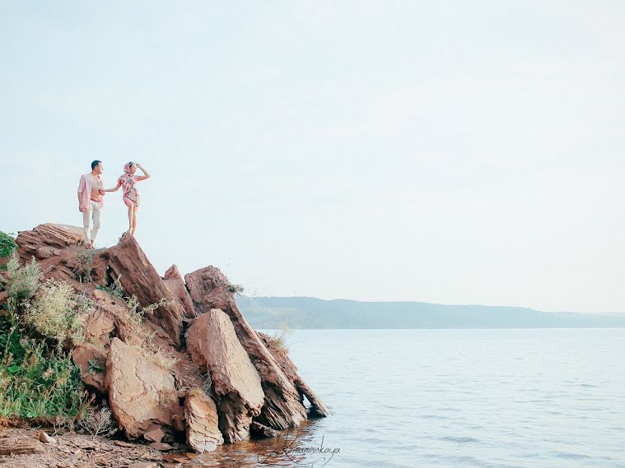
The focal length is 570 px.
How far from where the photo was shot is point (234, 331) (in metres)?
15.0

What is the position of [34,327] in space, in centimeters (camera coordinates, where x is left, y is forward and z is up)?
(603, 1214, -204)

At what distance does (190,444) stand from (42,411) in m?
2.91

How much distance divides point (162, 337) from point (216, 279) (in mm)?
2779

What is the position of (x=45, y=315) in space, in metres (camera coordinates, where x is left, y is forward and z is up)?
(5.72, 12.01, -1.75)

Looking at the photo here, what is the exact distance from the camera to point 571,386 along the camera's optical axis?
28042mm

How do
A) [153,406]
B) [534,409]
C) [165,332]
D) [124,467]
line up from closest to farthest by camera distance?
[124,467] → [153,406] → [165,332] → [534,409]

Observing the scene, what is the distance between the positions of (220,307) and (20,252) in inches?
222

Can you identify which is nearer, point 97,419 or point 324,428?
point 97,419

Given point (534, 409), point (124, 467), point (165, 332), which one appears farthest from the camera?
point (534, 409)

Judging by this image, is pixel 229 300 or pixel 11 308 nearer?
pixel 11 308

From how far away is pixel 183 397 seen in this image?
41.0 ft

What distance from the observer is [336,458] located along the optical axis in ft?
41.1

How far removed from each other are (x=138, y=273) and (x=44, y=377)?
165 inches

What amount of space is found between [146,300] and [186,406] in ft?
12.8

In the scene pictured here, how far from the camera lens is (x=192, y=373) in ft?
44.8

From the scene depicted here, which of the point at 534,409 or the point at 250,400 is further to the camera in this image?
the point at 534,409

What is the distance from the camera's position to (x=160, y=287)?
15.0 meters

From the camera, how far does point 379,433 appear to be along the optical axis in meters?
15.8

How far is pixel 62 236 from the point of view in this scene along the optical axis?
16313mm

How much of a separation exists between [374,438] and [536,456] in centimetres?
394

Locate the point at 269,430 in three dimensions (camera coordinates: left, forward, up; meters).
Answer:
(1.06, 13.96, -4.84)

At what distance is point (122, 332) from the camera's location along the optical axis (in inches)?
521
